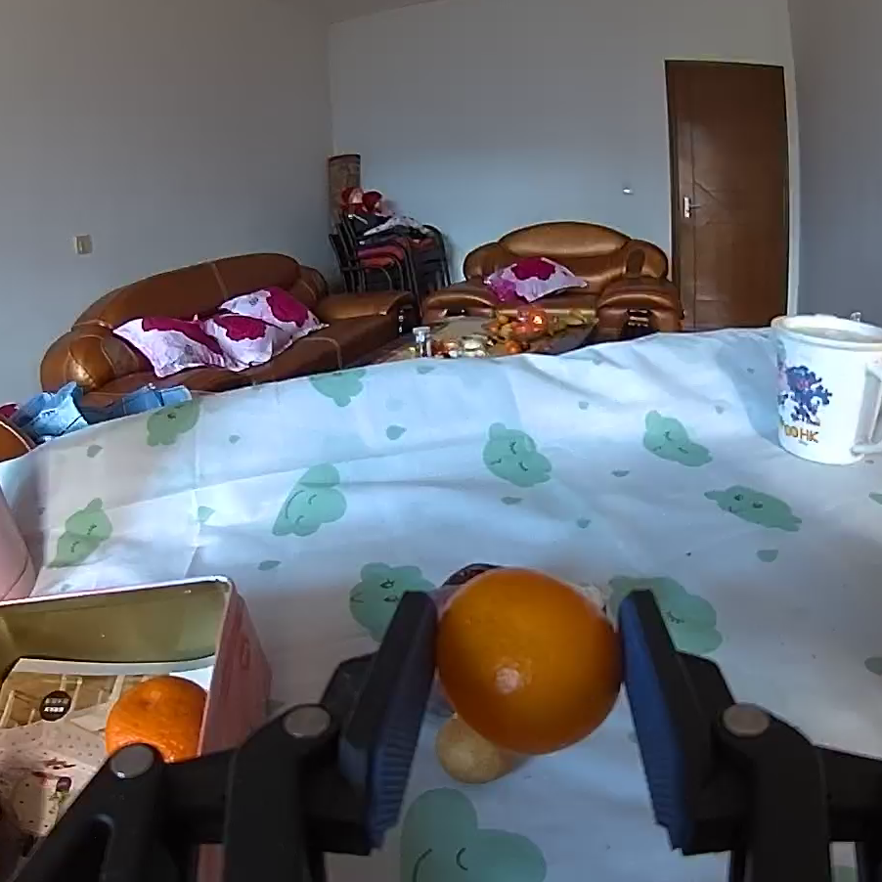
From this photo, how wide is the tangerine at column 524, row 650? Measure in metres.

0.038

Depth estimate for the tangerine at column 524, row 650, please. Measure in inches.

4.1

